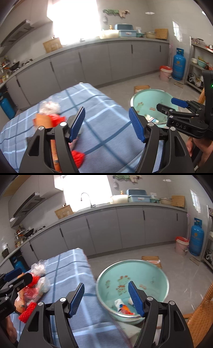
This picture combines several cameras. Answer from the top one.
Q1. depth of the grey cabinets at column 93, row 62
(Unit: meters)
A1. Looks like 1.12 m.

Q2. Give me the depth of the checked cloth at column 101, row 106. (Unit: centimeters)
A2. Around 32 cm.

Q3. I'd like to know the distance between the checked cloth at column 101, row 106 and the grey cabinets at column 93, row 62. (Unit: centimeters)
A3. approx 93 cm

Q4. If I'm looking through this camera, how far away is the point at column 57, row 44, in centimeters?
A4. 113 cm from the camera.

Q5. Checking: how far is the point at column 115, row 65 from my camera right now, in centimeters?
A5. About 126 cm from the camera.

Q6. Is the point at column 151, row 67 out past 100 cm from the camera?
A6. Yes

